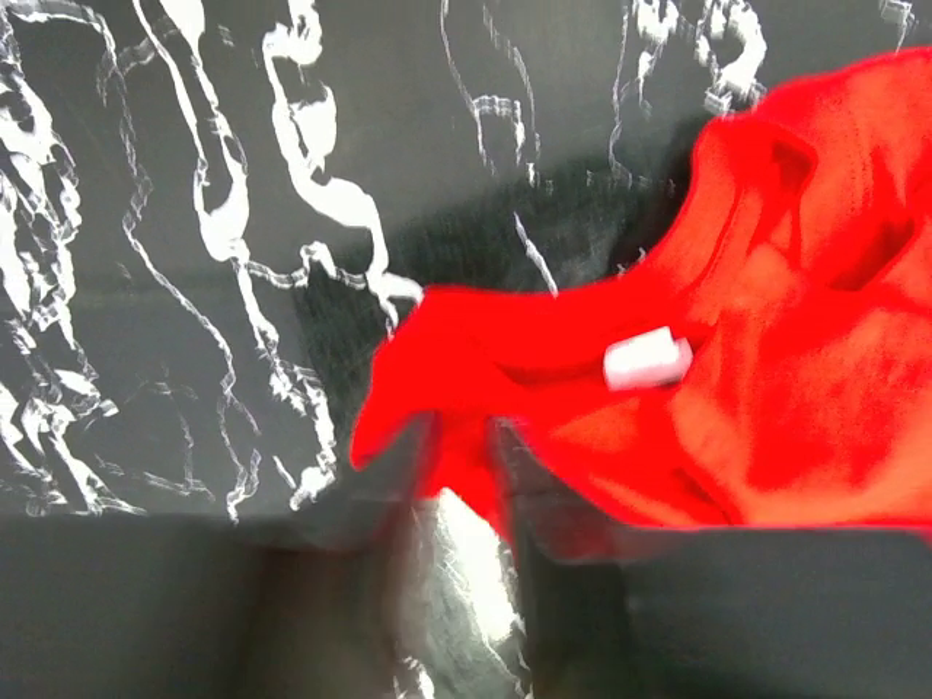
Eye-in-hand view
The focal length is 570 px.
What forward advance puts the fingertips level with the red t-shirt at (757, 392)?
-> 0.014 m.
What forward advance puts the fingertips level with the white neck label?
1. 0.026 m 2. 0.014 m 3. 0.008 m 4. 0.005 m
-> 1. 0.026 m
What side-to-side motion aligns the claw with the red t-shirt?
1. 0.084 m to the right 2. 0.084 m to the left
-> 1. 0.084 m to the right
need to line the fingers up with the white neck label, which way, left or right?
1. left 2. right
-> 2. right
